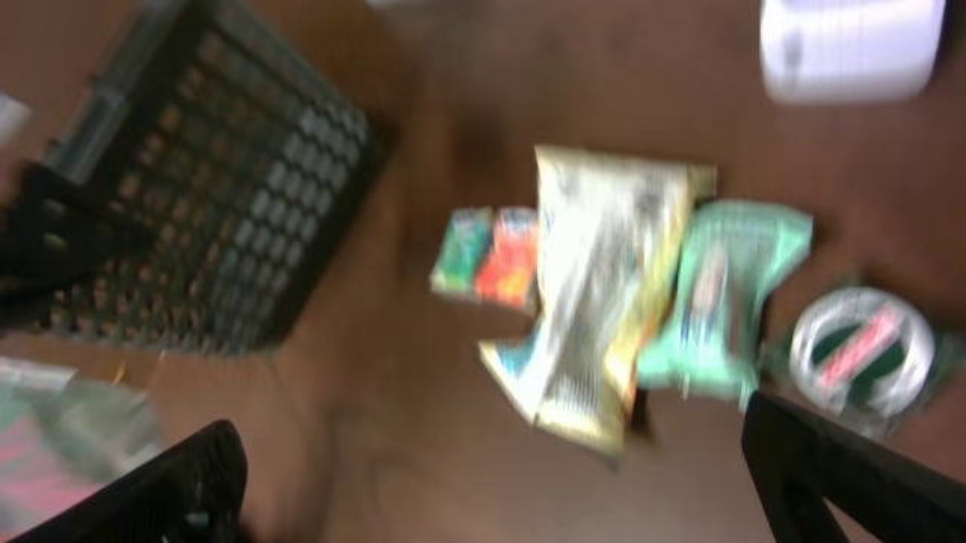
whats the distance to the teal packet at (749, 239) from the gripper fingers Answer: My estimate: 0.257 m.
